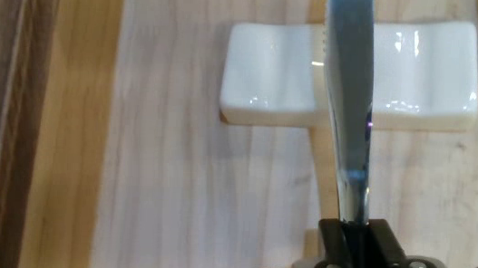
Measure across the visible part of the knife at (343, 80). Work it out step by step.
Physical size ≈ 1.4 cm
Edges: (326, 80), (372, 81)
Apparent size = √((372 - 326)² + (81 - 80)²) = 46 px
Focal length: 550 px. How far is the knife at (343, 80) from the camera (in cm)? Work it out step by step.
Distance = focal length × physical size / apparent size = 550 × 1.4 / 46 = 16.7 cm
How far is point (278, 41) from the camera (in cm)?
25.0
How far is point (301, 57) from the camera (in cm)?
24.6
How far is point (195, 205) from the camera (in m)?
0.25
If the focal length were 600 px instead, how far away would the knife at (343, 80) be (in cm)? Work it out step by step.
Distance = focal length × physical size / apparent size = 600 × 1.4 / 46 = 18.3 cm
